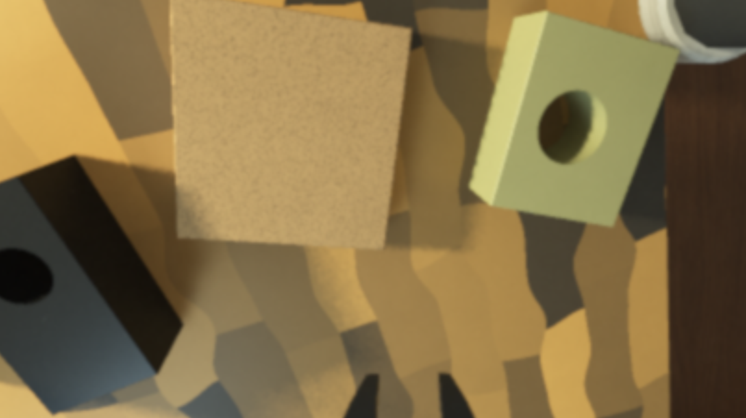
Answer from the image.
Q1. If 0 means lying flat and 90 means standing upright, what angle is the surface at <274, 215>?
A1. Approximately 0 degrees.

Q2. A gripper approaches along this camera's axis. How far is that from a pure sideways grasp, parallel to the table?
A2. Approximately 72 degrees.

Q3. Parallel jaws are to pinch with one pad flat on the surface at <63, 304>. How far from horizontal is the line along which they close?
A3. Approximately 90 degrees.

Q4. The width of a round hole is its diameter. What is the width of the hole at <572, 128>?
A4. Approximately 4 cm.

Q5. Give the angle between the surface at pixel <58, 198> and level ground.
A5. Approximately 90 degrees.

